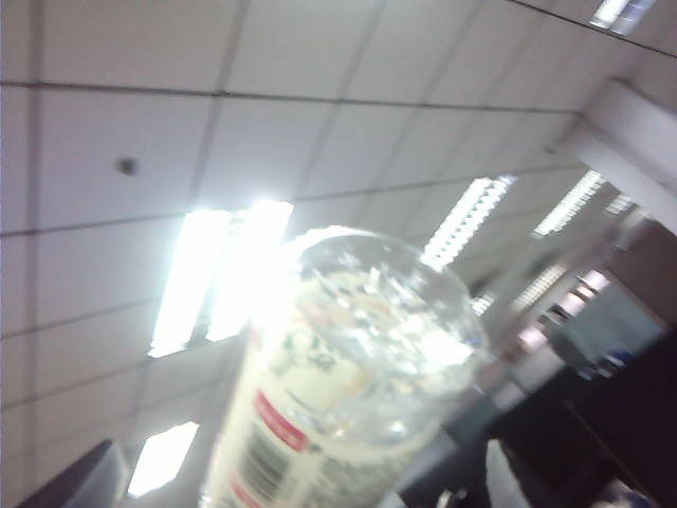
- Find the difference in distance from the camera, the spot at pixel (47, 406) versus the plastic bottle seen at (339, 382). In meters, please.
- 2.38 m.
- The spot at pixel (455, 221) is further than the spot at pixel (366, 398) by how much, in meters?
- 3.59 m.
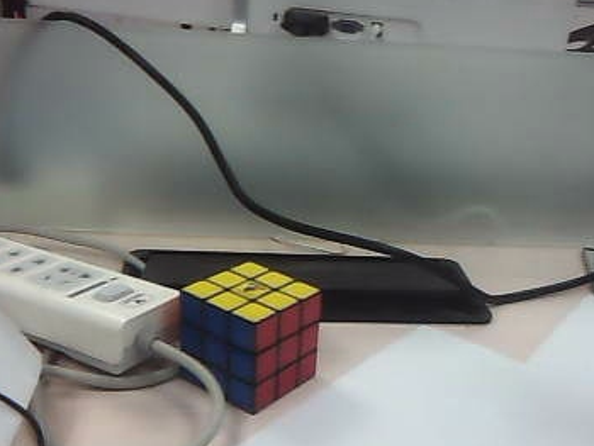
- The spot at pixel (437, 185) is further than the power strip seen at (73, 295) by how much, in meters?
- 0.21 m.
